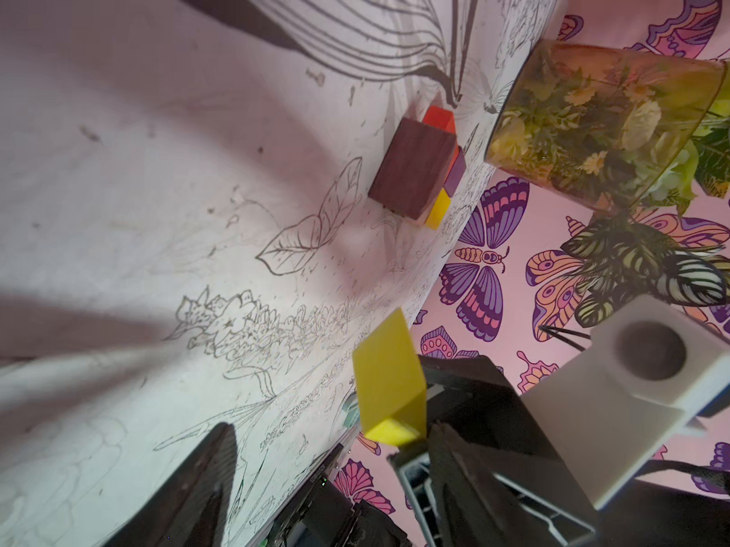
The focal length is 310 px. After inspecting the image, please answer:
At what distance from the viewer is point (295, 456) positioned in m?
0.31

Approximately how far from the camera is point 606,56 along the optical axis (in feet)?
1.17

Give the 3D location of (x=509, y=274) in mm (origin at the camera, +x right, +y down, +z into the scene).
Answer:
(303, 1, 690)

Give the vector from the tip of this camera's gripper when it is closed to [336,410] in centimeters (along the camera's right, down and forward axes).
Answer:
(-2.9, 11.6, 30.0)

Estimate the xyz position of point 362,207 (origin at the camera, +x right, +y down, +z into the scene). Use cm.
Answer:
(-0.3, -3.4, 16.7)

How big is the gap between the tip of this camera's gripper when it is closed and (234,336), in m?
0.05

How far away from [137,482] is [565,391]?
0.20 m

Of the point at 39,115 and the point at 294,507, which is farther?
the point at 294,507

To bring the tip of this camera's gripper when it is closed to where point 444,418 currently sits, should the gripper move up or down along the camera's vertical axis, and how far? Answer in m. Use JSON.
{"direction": "down", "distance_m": 0.022}

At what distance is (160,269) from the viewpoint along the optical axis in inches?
2.93

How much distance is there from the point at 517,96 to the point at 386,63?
0.33 metres

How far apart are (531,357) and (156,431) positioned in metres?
0.71

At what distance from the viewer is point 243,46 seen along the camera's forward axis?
0.220 ft

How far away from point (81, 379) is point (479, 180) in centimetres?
53.9

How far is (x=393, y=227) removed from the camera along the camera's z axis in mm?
231

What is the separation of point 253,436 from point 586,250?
0.51 m

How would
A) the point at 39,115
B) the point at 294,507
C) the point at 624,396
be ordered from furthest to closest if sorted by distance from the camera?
the point at 294,507
the point at 624,396
the point at 39,115

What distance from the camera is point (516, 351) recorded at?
0.68 metres

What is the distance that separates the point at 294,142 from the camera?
9.7cm

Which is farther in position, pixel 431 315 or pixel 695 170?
pixel 431 315

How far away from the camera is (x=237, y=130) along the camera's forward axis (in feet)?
0.25

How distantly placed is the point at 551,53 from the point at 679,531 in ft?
1.38

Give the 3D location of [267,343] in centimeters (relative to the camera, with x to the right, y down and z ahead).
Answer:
(-4.8, 3.1, 14.4)

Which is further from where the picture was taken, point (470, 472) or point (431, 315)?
point (431, 315)

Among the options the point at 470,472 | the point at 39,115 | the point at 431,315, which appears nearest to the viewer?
the point at 39,115

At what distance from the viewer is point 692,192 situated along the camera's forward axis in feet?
1.24

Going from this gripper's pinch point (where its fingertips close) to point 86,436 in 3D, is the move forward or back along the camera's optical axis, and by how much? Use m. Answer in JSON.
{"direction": "back", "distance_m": 0.018}
